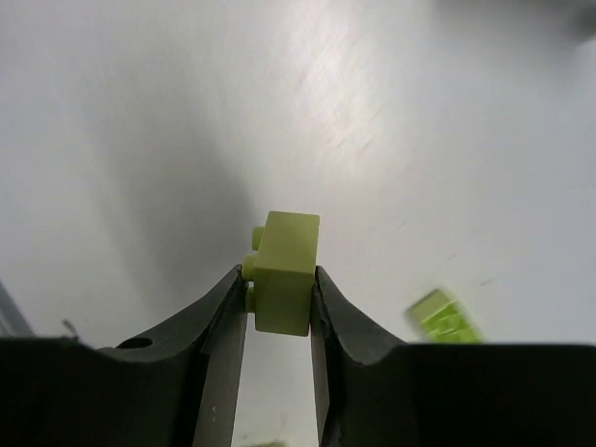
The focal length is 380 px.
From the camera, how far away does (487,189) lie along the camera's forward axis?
10.99 inches

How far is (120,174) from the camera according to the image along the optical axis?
25.5 centimetres

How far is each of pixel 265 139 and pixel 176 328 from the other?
19.1cm

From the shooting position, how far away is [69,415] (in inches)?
1.38

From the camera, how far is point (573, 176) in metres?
0.28

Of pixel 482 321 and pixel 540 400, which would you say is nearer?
pixel 540 400

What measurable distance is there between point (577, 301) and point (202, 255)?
0.31 m

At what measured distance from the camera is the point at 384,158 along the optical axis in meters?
0.27

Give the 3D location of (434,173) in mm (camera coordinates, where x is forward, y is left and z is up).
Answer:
(273, -98, 36)

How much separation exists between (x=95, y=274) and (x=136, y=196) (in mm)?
67

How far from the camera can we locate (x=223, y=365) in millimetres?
91

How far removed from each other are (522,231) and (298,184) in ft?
0.58

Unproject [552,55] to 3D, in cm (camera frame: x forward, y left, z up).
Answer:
(25.9, -17.3, 11.5)

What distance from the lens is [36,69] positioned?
0.773 feet

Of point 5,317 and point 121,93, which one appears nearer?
point 121,93

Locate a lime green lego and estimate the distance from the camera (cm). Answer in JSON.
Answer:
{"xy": [286, 261], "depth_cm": 12.2}

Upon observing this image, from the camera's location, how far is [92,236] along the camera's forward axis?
0.26 meters

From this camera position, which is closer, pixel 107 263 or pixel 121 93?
pixel 121 93
